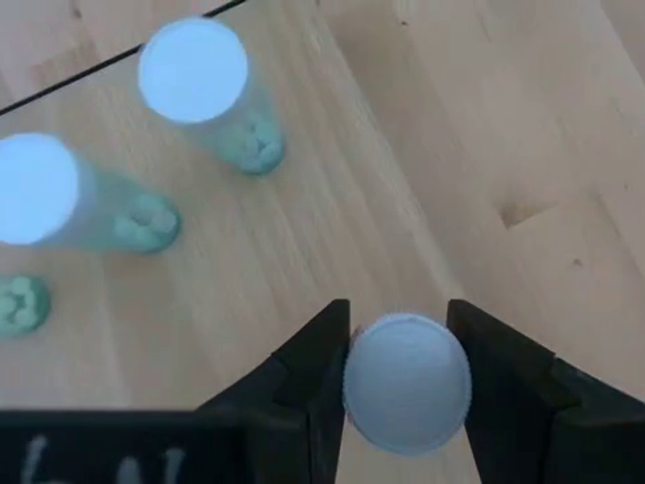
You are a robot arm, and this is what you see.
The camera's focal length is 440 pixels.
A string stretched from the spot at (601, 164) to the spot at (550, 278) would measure 61 mm.
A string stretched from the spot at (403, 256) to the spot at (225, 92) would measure 86 mm.
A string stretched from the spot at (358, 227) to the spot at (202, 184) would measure 61 mm.
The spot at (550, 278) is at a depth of 195 mm.
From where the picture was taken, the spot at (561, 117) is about 200 mm away.
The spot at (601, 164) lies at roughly 196 mm from the camera.
